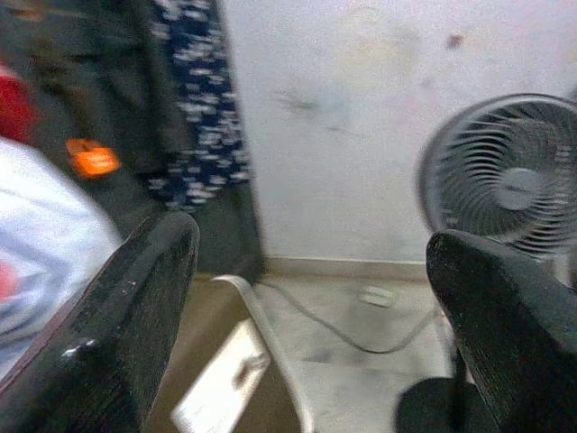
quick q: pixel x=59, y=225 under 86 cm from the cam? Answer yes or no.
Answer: yes
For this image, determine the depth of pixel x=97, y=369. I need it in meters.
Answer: around 0.055 m
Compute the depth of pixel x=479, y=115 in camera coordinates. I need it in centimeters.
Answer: around 54.0 cm
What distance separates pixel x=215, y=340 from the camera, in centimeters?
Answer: around 31.5 cm
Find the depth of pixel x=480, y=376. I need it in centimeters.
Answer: around 7.6 cm
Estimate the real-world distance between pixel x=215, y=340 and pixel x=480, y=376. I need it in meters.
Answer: around 0.271 m
